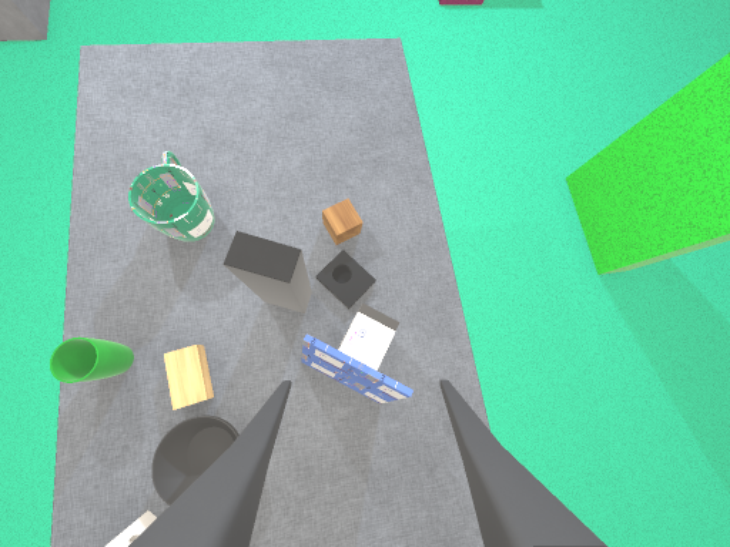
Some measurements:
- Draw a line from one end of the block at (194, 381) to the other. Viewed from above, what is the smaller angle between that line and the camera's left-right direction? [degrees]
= 73
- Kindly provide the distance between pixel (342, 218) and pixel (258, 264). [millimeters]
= 205
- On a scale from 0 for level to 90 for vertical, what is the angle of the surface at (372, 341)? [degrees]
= 0
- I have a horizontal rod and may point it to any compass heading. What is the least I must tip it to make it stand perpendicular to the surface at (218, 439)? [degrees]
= 90
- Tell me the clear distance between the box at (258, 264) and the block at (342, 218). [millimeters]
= 80
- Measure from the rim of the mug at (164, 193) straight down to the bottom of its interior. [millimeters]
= 82
